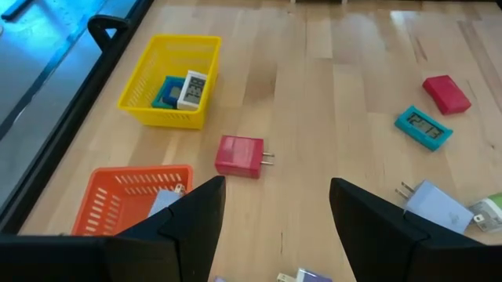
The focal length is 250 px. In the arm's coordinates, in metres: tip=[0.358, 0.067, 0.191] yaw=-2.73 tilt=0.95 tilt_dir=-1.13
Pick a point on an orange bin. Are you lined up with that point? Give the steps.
Orange bin: pixel (122, 190)
Where the gripper would land if it went straight down: (269, 265)
Offset right in the picture ≈ -0.174 m
Offset up in the picture ≈ 0.078 m
Picture right, in the arm's axes = (cos(yaw), sin(yaw)) = (cos(-2.73), sin(-2.73)) = (-0.916, -0.400)
Picture up, in the arm's axes = (-sin(yaw), cos(yaw)) = (0.400, -0.916)
Move = offset right × picture right + offset up × picture up = -0.174 × (-0.916, -0.400) + 0.078 × (0.400, -0.916) = (0.191, -0.002) m
Target = tip + move = (0.358, 0.067) + (0.191, -0.002) = (0.549, 0.065) m
Length of the move = √(0.191² + (-0.002)²) = 0.191 m
Lined up (within 0.02 m)? 0.191 ≥ 0.02, so no
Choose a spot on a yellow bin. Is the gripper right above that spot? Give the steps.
Yellow bin: pixel (176, 54)
Where the gripper would land if it went straight down: (269, 265)
Offset right in the picture ≈ -0.145 m
Offset up in the picture ≈ 0.314 m
Picture right, in the arm's axes = (cos(yaw), sin(yaw)) = (cos(-2.73), sin(-2.73)) = (-0.916, -0.400)
Picture up, in the arm's axes = (-sin(yaw), cos(yaw)) = (0.400, -0.916)
Move = offset right × picture right + offset up × picture up = -0.145 × (-0.916, -0.400) + 0.314 × (0.400, -0.916) = (0.258, -0.230) m
Target = tip + move = (0.358, 0.067) + (0.258, -0.230) = (0.616, -0.163) m
Length of the move = √(0.258² + (-0.230)²) = 0.346 m
Lined up (within 0.02 m)? 0.346 ≥ 0.02, so no
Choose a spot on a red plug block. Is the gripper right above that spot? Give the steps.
Red plug block: pixel (445, 92)
Where the gripper would land if it went straight down: (269, 265)
Offset right in the picture ≈ 0.263 m
Offset up in the picture ≈ 0.225 m
Picture right, in the arm's axes = (cos(yaw), sin(yaw)) = (cos(-2.73), sin(-2.73)) = (-0.916, -0.400)
Picture up, in the arm's axes = (-sin(yaw), cos(yaw)) = (0.400, -0.916)
Move = offset right × picture right + offset up × picture up = 0.263 × (-0.916, -0.400) + 0.225 × (0.400, -0.916) = (-0.151, -0.311) m
Target = tip + move = (0.358, 0.067) + (-0.151, -0.311) = (0.207, -0.244) m
Length of the move = √((-0.151)² + (-0.311)²) = 0.346 m
Lined up (within 0.02 m)? 0.346 ≥ 0.02, so no
